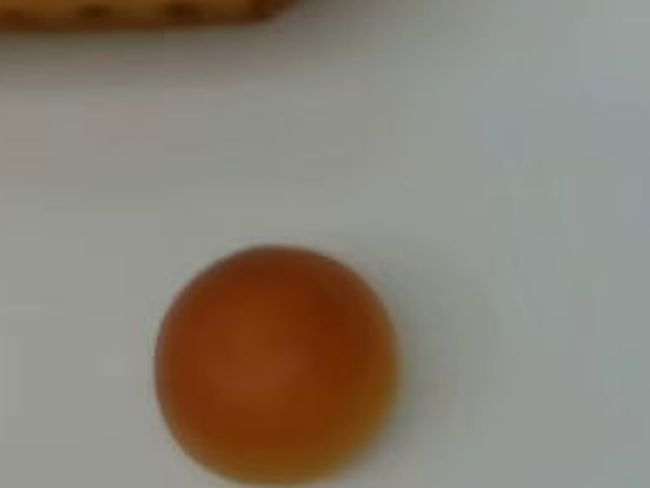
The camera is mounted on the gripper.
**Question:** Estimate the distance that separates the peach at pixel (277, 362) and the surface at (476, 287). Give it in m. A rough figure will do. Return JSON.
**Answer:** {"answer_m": 0.08}

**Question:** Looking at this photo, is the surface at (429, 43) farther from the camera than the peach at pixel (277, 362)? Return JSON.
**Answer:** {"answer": true}

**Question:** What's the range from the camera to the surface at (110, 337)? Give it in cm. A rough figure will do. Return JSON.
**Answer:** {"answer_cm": 44}

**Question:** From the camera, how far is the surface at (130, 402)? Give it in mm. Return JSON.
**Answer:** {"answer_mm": 431}

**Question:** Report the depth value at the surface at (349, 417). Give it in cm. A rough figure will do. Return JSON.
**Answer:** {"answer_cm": 39}

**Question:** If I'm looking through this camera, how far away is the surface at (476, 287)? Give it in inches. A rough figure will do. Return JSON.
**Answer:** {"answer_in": 17}

